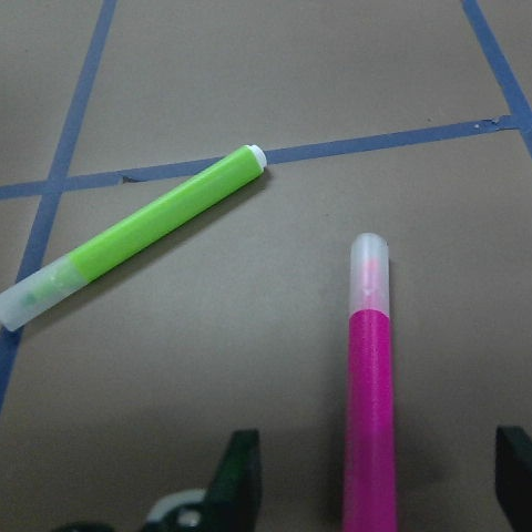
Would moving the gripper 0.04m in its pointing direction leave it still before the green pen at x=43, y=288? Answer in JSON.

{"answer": true}

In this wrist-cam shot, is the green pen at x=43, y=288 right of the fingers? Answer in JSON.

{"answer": false}

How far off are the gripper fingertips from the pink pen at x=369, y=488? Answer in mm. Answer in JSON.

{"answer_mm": 11}

